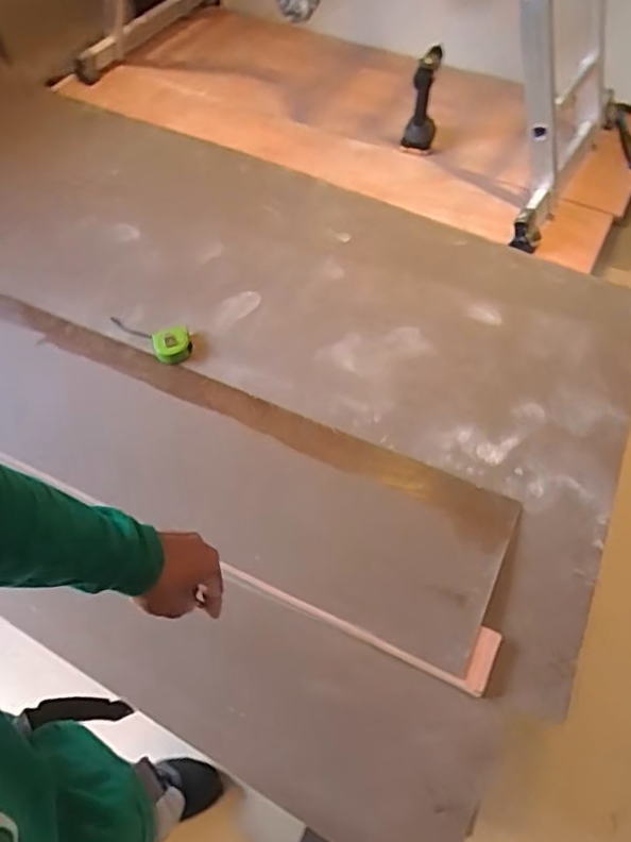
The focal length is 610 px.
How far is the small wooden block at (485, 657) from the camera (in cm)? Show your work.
Edge pixels: (492, 629), (471, 694)
True size ≈ 10.8 cm
Apparent size = √((492 − 471)² + (694 − 629)²) = 68 px
Depth = focal length × true size ÷ apparent size = 610 × 10.8 ÷ 68 = 96.9 cm
